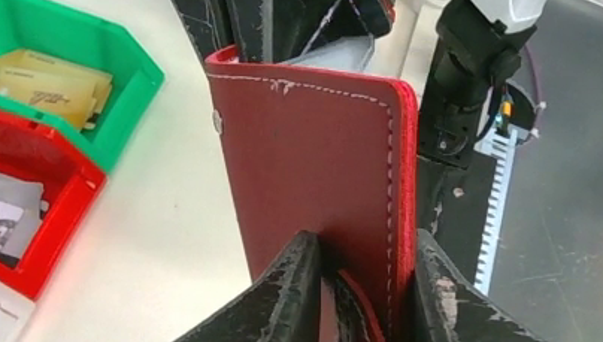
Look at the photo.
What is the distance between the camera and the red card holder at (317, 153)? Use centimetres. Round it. 14 centimetres or so.
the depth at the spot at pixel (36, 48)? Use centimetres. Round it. I'd say 64 centimetres.
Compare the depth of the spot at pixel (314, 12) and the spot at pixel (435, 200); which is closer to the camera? The spot at pixel (314, 12), it seems.
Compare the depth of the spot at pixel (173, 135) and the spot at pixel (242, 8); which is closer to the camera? The spot at pixel (242, 8) is nearer the lens.
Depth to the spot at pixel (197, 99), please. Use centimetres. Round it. Maybe 67 centimetres.
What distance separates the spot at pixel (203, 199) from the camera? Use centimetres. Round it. 61 centimetres from the camera.
